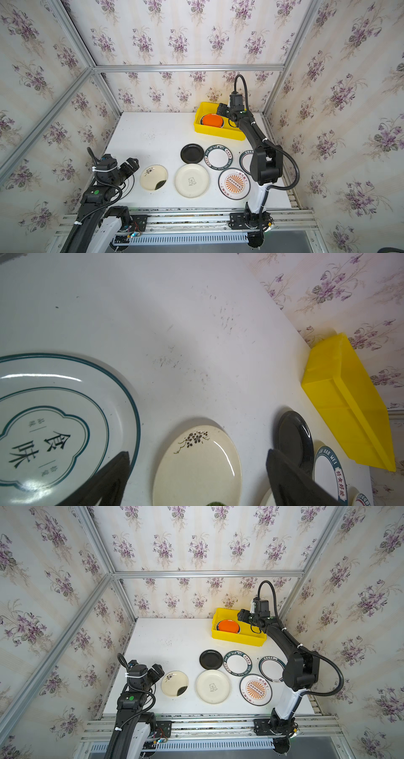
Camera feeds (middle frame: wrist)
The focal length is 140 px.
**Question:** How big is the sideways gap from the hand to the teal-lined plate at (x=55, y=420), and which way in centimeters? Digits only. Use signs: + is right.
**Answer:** -15.8

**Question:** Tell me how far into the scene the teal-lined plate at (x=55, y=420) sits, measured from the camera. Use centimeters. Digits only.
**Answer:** 15.7

